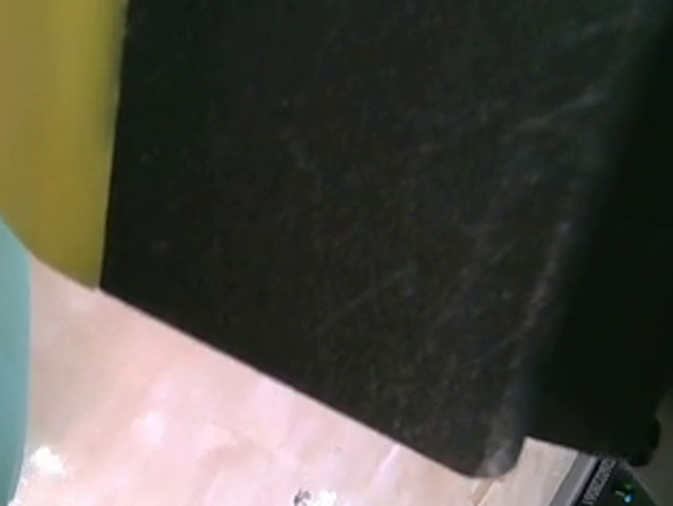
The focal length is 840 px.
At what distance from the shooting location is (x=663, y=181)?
2.05 inches

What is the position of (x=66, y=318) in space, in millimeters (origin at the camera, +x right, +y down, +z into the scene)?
(-34, 8, 102)

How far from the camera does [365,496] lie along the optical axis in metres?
0.196

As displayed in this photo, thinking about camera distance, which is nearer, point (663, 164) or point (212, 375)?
point (663, 164)

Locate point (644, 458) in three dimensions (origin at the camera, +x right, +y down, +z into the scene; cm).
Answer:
(2.2, 1.5, 6.3)

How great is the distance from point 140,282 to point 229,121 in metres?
0.012

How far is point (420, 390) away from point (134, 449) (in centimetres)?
7.7

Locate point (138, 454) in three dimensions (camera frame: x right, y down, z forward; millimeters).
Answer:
(-29, 30, 119)

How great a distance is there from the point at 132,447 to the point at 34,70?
0.263ft

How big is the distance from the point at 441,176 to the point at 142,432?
0.084 metres

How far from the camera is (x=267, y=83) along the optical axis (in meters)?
0.048

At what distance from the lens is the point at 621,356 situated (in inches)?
2.19

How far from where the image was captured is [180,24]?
4.7cm

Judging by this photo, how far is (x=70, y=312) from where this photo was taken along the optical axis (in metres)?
0.103

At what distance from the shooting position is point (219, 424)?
0.137 metres

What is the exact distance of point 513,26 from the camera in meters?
0.046

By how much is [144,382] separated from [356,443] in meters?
0.078

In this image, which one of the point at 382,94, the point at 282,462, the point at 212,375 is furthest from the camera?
the point at 282,462

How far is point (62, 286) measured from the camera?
0.101 m

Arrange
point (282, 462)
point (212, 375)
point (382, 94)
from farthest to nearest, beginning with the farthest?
point (282, 462) > point (212, 375) > point (382, 94)

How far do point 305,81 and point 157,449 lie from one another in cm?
8.9

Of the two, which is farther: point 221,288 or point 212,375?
point 212,375

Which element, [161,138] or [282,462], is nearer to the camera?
[161,138]
